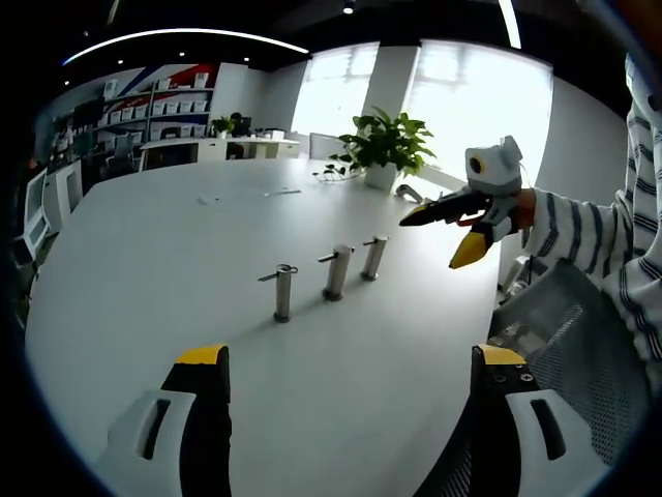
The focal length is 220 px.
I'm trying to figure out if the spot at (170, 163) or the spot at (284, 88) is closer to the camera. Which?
The spot at (170, 163).
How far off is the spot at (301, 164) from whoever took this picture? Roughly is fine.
Approx. 109cm.
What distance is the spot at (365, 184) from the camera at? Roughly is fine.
Approx. 93cm.
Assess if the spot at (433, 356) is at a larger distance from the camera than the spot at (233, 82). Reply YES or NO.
NO.
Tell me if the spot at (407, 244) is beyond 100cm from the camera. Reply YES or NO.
NO.
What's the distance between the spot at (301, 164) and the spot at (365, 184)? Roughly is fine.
Approx. 40cm.
